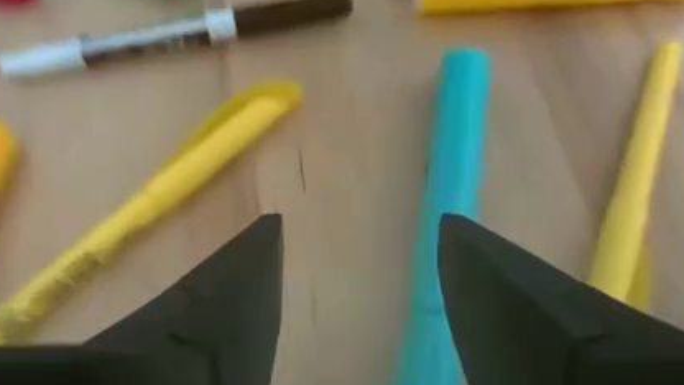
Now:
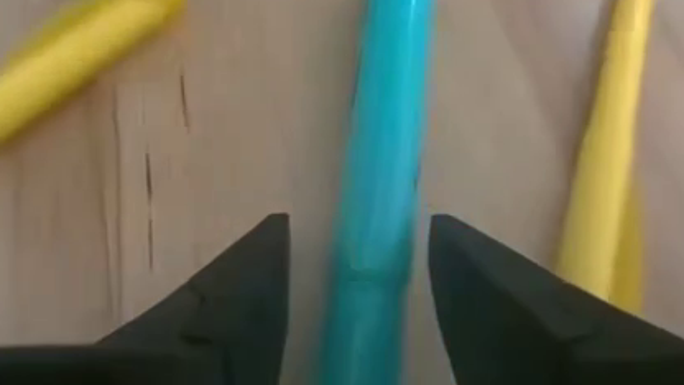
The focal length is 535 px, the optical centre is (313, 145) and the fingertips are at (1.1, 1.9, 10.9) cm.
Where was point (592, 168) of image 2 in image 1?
[613, 227]
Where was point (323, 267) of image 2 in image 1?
[403, 302]
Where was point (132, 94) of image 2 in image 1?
[265, 167]
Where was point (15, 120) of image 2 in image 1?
[189, 187]
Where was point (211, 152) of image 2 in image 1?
[322, 211]
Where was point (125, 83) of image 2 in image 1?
[260, 159]
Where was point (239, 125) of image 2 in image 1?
[341, 191]
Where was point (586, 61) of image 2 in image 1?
[615, 139]
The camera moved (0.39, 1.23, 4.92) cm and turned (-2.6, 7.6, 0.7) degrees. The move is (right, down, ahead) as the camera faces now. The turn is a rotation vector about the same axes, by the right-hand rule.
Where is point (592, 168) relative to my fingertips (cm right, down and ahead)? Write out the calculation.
Match in image 1: (613, 227)
Lens distortion: small
With the camera's turn undone = (613, 227) rotated by (2.6, -7.6, -0.7) degrees = (525, 195)
Shift in x = 525 − 592 = -67 px
Pixels from centre = 525 − 313 = 212 px
Depth = (focal length × move right − pixels from centre × move ahead) ÷ shift = (535 × 0.39 − 212 × 4.92) ÷ (-67) = (208.65 − 1043.04) ÷ (-67) = -834.39 ÷ (-67) = 12.5 cm
Right of the camera = (x − centre x) × depth ÷ focal length = (592 − 313) × 12.5 ÷ 535 = 6.5 cm
Down from the camera = (y − centre y) × depth ÷ focal length = (168 − 145) × 12.5 ÷ 535 = 0.5 cm
Offset = (right, down, depth) − fingertips = (6.5, 0.5, 12.5) − (1.1, 1.9, 10.9) = (5.4, -1.4, 1.6) cm
Would the fingertips close on that exact spot? no
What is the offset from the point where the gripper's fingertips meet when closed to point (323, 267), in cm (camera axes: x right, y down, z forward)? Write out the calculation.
Match in image 1: (403, 302)
Lens distortion: small
With the camera's turn undone = (403, 302) rotated by (2.6, -7.6, -0.7) degrees = (332, 273)
Shift in x = 332 − 323 = 9 px, too small to triangulate
Estimated depth ≈ 11.7 cm
Right of the camera = (x − centre x) × depth ÷ focal length = (323 − 313) × 11.7 ÷ 535 = 0.2 cm
Down from the camera = (y − centre y) × depth ÷ focal length = (267 − 145) × 11.7 ÷ 535 = 2.7 cm
Offset = (right, down, depth) − fingertips = (0.2, 2.7, 11.7) − (1.1, 1.9, 10.9) = (-0.9, 0.8, 0.8) cm
Would the fingertips close on that exact spot? maybe
